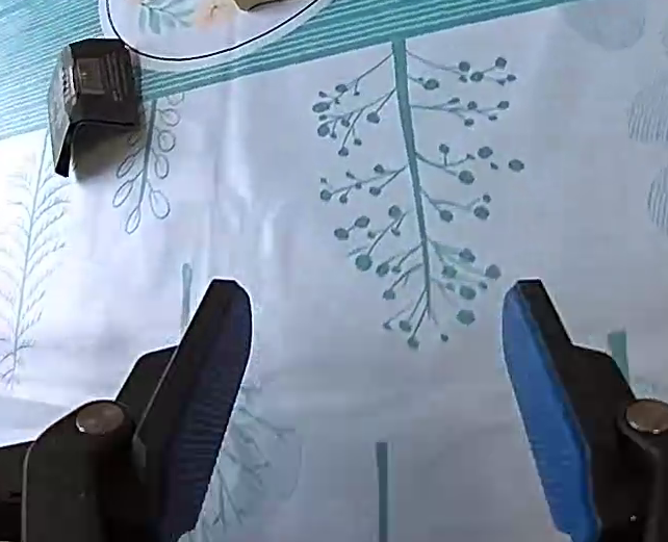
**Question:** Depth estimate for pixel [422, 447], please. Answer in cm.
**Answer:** Looks like 21.1 cm.

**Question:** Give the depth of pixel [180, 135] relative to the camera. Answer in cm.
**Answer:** About 29.3 cm.

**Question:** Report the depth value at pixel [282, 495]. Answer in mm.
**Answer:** I'd say 226 mm.

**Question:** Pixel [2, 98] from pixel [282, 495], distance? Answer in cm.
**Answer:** Close to 31.0 cm.

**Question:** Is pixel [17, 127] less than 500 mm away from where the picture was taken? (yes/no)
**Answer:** yes

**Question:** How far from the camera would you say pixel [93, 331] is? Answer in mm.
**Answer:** Around 283 mm.

